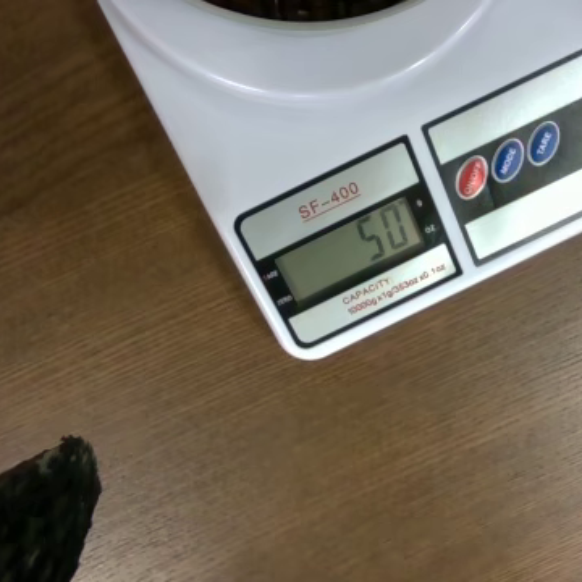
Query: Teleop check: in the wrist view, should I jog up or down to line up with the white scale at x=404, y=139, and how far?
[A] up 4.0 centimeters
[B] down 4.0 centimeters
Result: A
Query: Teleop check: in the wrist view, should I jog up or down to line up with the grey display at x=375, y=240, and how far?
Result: up 0.6 centimeters
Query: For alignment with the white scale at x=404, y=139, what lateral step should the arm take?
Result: right 1.8 centimeters
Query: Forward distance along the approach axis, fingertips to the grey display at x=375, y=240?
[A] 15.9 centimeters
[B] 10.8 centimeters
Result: B
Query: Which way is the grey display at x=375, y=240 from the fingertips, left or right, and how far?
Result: right 0.9 centimeters
